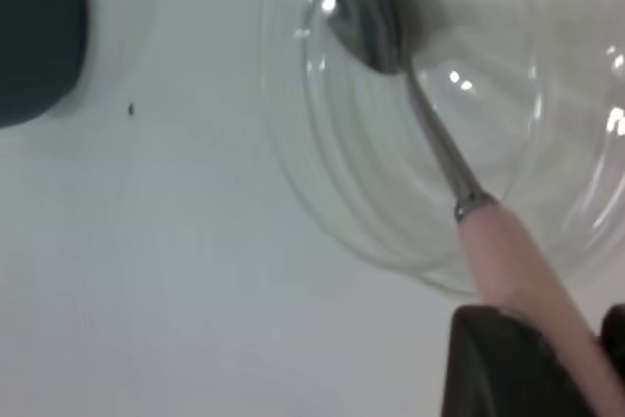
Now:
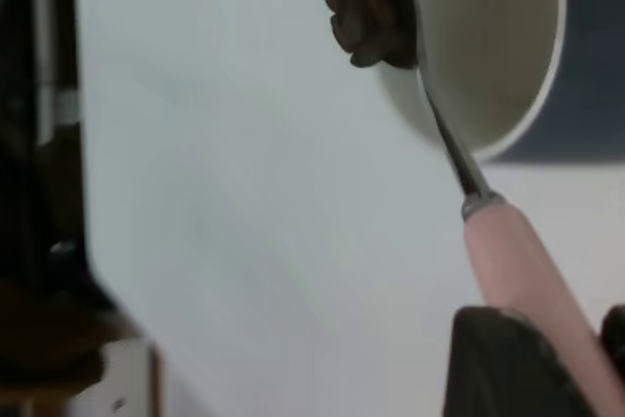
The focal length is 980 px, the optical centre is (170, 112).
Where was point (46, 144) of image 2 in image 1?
out of view
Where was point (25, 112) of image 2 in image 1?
out of view
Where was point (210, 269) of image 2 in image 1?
out of view
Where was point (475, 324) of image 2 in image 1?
on the gripper
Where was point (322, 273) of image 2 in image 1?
out of view
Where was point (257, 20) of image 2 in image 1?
out of view
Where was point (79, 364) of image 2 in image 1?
out of view
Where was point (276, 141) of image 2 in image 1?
out of view
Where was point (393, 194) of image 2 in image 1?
out of view
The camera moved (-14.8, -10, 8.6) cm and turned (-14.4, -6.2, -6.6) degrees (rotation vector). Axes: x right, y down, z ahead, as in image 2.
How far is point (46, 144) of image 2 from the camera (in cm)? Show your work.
Match in image 1: out of view, so can't triangulate
Estimated depth: about 137.3 cm
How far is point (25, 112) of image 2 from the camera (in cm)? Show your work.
Match in image 1: out of view, so can't triangulate
Estimated depth: about 137.6 cm
